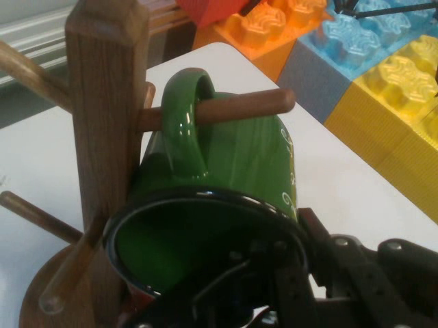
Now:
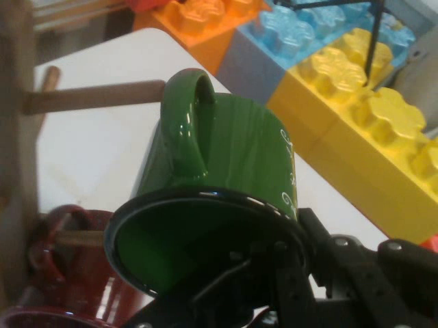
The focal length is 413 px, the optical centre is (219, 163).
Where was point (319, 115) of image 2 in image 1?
[389, 127]
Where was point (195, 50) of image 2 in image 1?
[256, 62]
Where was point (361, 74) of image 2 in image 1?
[432, 83]
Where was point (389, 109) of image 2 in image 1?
out of view
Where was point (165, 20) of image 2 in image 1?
[227, 34]
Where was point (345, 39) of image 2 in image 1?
[412, 47]
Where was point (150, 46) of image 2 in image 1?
[218, 61]
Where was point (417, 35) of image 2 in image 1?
out of view
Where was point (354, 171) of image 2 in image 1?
[428, 187]
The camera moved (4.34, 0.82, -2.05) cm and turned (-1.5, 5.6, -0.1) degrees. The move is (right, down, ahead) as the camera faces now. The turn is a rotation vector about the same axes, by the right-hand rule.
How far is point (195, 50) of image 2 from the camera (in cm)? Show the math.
Match in image 1: (256, 62)
Lens distortion: small
With the camera's turn undone = (256, 62) rotated by (1.5, -5.6, 0.1) degrees = (216, 51)
Shift in x = 216 - 195 = 21 px
Pixels from centre = 216 - 219 = -3 px
Depth = (focal length · move right - pixels from centre · move ahead) / shift = (413 · 4.34 - (-3) · (-2.05)) / 21 = (1792.42 - 6.15) / 21 = 1786.27 / 21 = 85.1 cm
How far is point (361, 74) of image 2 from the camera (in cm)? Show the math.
Match in image 1: (432, 83)
Lens distortion: small
With the camera's turn undone = (432, 83) rotated by (1.5, -5.6, 0.1) degrees = (384, 76)
Shift in x = 384 - 361 = 23 px
Pixels from centre = 384 - 219 = 165 px
Depth = (focal length · move right - pixels from centre · move ahead) / shift = (413 · 4.34 - 165 · (-2.05)) / 23 = (1792.42 - (-338.25)) / 23 = 2130.67 / 23 = 92.6 cm
